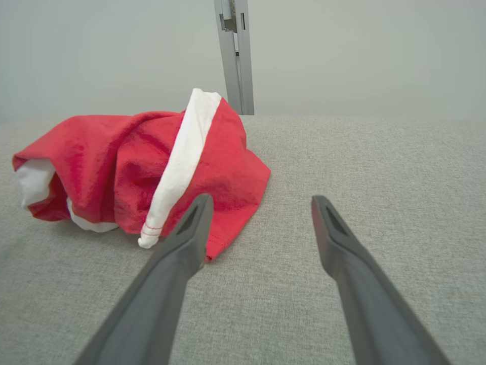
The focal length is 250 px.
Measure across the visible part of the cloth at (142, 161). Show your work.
Actual size ~ 18.2 cm
Endpoints: (39, 138), (264, 189)
Size in the image = sqrt((264 - 39)**2 + (189 - 138)**2) = 231 px
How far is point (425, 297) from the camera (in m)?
0.164
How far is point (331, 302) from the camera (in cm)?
16.6
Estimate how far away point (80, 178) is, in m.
0.173
